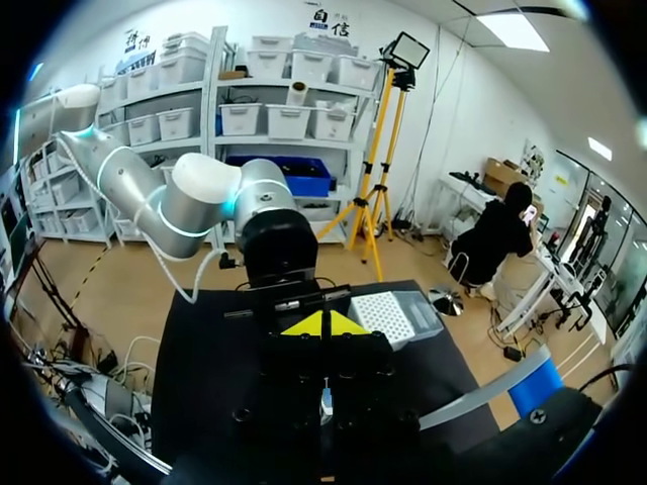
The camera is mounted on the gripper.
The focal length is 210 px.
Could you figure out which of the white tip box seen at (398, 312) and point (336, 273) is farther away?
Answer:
Point (336, 273)
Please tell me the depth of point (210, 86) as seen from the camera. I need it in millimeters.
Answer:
993 mm
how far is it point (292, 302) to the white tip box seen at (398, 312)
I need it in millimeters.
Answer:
314 mm
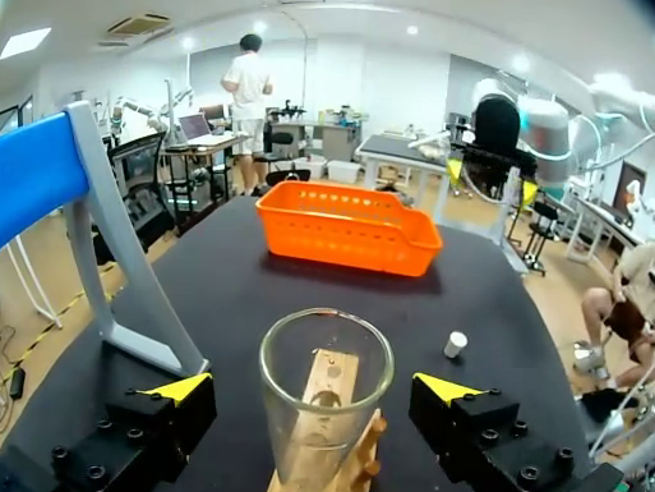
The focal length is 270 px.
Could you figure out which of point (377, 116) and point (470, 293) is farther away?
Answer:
Point (377, 116)
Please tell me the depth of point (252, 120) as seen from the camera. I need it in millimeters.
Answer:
2063 mm
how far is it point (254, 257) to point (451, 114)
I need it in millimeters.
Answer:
5264 mm
